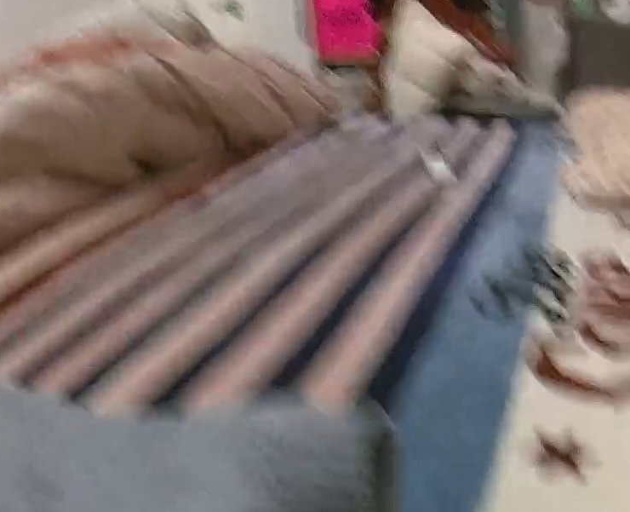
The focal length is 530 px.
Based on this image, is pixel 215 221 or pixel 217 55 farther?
pixel 217 55

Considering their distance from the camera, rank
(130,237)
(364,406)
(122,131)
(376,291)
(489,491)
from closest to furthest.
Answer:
(489,491), (364,406), (376,291), (130,237), (122,131)

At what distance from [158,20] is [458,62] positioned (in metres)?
1.105

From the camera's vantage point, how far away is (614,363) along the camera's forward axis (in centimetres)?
30.9

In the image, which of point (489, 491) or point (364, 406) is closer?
point (489, 491)

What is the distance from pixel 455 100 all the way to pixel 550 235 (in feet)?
4.409

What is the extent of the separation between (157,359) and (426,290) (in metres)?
0.223

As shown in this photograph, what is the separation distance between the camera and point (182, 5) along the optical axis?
3.079ft

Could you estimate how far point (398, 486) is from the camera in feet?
0.801

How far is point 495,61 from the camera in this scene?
1670 millimetres

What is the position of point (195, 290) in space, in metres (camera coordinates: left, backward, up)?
(0.110, -0.479, -0.029)

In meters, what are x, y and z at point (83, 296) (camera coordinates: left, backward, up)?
(0.233, -0.495, -0.032)

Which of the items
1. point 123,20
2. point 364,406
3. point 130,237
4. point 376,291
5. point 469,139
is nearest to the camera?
point 364,406

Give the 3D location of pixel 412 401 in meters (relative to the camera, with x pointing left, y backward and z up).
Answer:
(-0.060, -0.305, -0.087)

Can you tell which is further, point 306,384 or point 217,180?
point 217,180

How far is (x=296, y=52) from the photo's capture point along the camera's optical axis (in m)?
2.929

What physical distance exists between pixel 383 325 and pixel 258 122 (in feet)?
2.061

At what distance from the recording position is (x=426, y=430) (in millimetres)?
279

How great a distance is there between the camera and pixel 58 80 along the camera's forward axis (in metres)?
0.699

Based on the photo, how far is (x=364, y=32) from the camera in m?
2.465

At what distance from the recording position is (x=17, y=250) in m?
0.656

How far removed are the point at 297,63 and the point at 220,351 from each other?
2.786 metres

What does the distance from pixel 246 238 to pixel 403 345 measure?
27.0 cm
